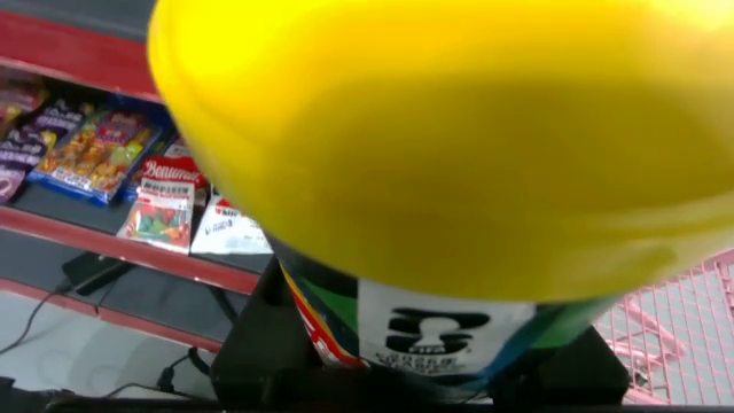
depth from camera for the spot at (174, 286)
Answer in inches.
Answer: 39.6in from the camera.
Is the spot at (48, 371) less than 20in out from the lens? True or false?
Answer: false
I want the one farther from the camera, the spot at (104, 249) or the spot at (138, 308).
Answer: The spot at (138, 308) is deeper.
